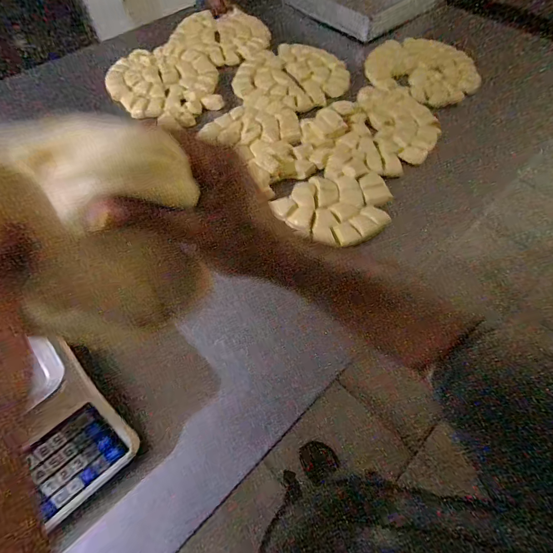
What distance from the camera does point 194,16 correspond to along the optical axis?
102.8 centimetres

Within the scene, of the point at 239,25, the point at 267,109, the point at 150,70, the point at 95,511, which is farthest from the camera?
the point at 239,25

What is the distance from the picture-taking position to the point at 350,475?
398mm

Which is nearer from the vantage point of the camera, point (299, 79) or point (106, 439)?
point (106, 439)

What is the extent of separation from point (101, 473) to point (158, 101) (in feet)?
2.574

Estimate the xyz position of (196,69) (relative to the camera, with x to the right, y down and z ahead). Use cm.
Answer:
(-21.2, -54.7, 88.0)

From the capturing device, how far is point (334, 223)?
0.611 meters

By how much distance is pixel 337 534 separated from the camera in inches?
14.66

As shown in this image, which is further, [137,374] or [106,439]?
[137,374]

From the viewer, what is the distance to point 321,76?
843 millimetres

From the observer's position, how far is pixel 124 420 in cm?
42.4

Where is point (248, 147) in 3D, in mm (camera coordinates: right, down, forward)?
(-60, -279, 722)

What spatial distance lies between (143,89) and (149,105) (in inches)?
2.78

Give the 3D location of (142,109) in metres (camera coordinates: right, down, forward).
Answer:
(-0.322, -0.402, 0.800)

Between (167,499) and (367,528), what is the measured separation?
9.26 inches

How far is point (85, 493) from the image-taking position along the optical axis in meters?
0.372

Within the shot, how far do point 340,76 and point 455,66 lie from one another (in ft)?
0.922

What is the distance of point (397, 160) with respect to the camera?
0.693 metres

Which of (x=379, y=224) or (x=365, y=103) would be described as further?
(x=365, y=103)

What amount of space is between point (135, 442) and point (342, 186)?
0.551m

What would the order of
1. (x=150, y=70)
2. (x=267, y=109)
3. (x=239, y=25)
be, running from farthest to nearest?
(x=239, y=25), (x=150, y=70), (x=267, y=109)

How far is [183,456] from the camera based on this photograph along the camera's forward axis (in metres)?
0.435

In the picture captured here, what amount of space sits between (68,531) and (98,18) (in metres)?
2.367
